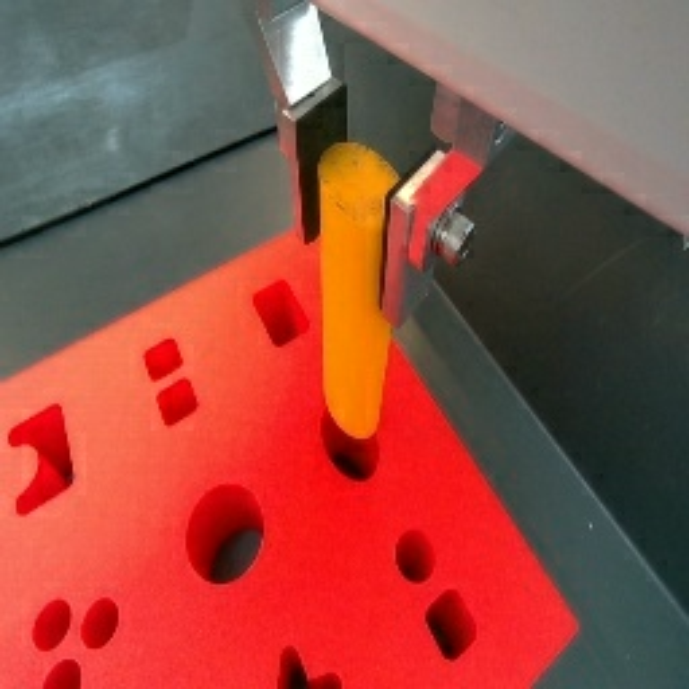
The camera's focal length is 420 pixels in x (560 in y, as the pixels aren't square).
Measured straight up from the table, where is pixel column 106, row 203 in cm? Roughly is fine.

0 centimetres

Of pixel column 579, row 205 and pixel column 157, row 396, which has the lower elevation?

pixel column 157, row 396

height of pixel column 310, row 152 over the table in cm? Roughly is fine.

17 centimetres

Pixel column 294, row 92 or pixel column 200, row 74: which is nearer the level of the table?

pixel column 200, row 74

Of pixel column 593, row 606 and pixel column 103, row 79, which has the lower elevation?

pixel column 593, row 606

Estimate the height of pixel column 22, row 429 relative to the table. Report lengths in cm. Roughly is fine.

5 centimetres

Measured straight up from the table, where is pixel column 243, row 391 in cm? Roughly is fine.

5 centimetres

